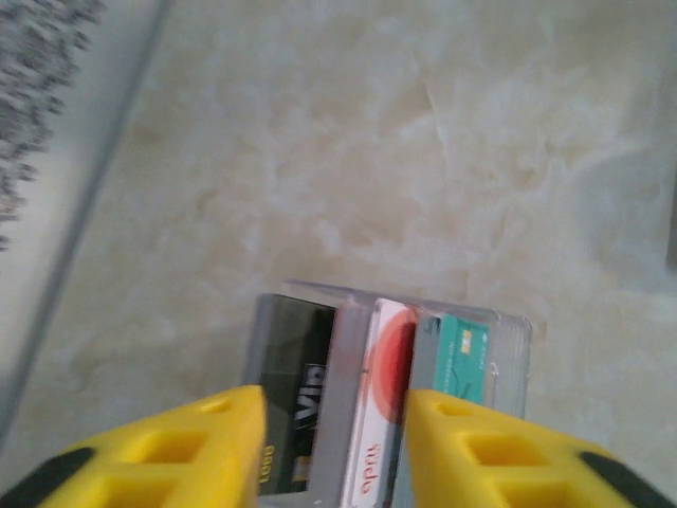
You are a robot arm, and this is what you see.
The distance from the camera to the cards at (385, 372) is 7.2 in.
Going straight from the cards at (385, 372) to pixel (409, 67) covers 8.1 in.
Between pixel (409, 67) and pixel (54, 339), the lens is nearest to pixel (409, 67).
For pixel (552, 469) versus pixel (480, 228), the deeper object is pixel (480, 228).
